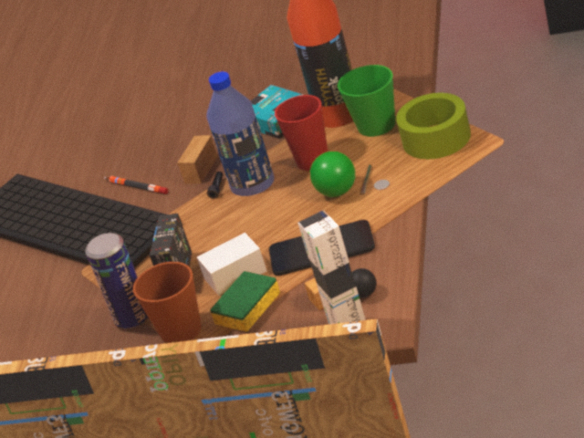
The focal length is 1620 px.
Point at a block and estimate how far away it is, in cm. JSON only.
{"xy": [231, 262], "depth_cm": 223.0}
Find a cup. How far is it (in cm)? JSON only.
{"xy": [170, 300], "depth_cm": 212.2}
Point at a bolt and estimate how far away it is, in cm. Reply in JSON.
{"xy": [214, 186], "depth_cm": 243.2}
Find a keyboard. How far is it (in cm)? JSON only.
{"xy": [71, 219], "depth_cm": 245.8}
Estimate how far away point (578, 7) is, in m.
4.238
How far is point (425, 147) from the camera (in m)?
2.370
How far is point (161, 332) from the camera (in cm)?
217.1
